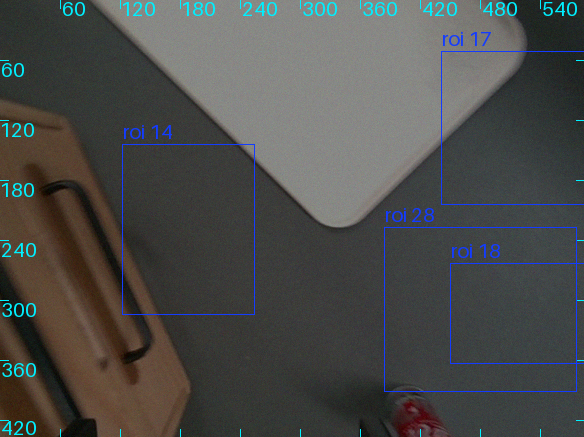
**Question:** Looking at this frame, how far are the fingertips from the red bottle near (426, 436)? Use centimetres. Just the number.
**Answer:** 36.1

